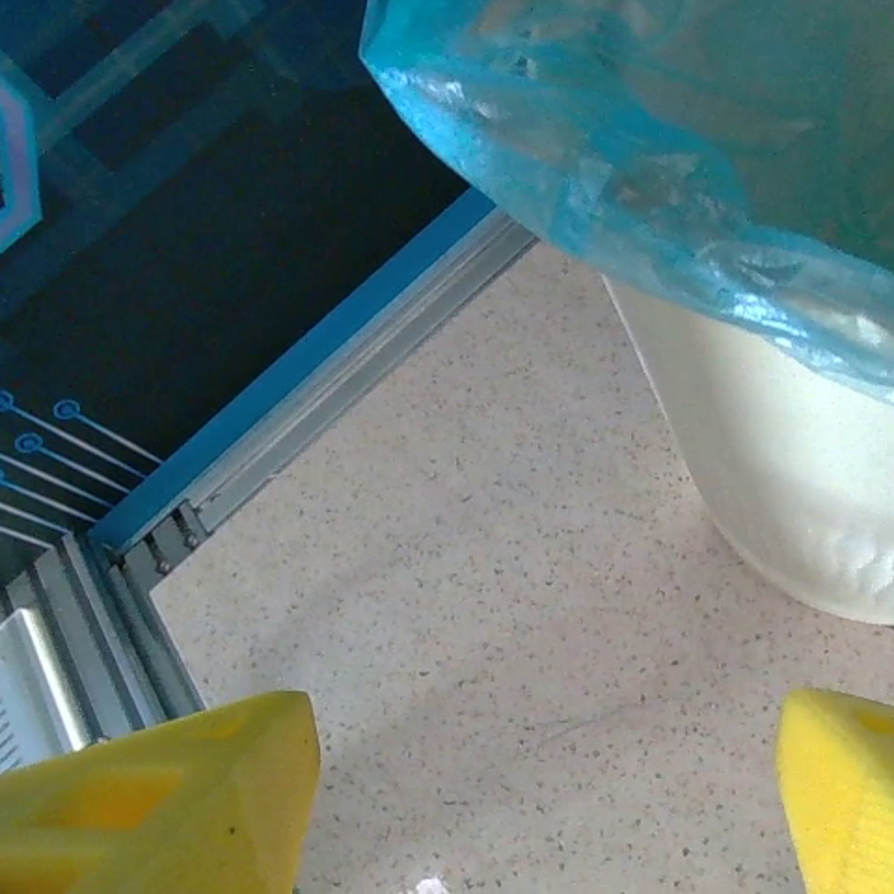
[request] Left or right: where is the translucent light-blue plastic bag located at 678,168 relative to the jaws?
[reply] right
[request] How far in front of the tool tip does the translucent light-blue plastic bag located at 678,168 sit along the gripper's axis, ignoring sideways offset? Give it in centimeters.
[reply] 9.8 cm
